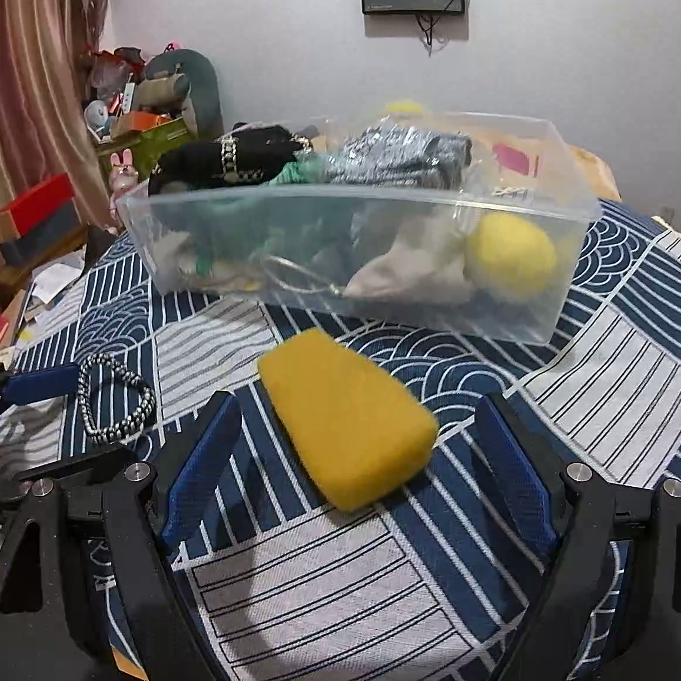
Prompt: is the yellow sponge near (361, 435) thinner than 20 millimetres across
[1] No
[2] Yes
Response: 1

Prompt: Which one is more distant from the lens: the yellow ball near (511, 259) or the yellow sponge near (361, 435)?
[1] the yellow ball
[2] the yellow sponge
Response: 1

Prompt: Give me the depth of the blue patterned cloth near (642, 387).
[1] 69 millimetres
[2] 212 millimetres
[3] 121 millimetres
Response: 3

